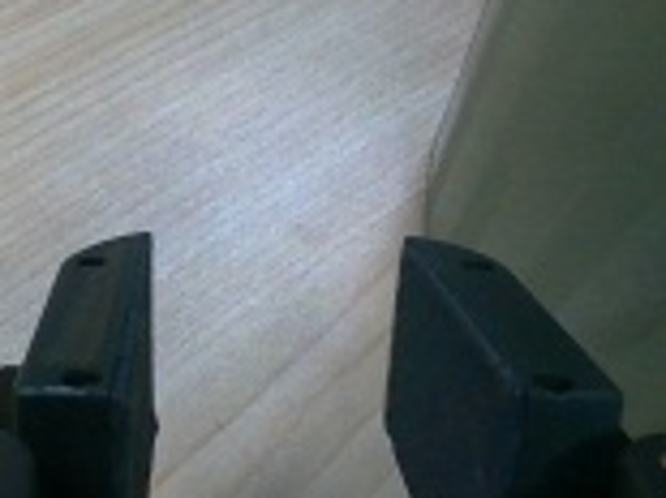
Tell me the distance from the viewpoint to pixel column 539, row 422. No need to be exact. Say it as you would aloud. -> seventy-seven millimetres
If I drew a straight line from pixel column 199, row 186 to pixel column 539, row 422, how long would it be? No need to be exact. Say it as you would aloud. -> one hundred millimetres
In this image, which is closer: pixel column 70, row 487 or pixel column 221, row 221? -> pixel column 70, row 487
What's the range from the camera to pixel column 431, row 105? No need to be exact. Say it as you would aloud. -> one hundred eighty-five millimetres
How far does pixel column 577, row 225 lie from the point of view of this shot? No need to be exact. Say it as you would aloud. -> one hundred eight millimetres
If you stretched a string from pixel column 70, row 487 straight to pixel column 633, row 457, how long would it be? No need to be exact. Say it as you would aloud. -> forty-five millimetres
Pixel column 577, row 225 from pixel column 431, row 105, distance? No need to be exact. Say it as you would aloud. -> eighty-two millimetres
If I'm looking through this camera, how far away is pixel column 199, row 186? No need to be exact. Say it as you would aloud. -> one hundred sixty-five millimetres
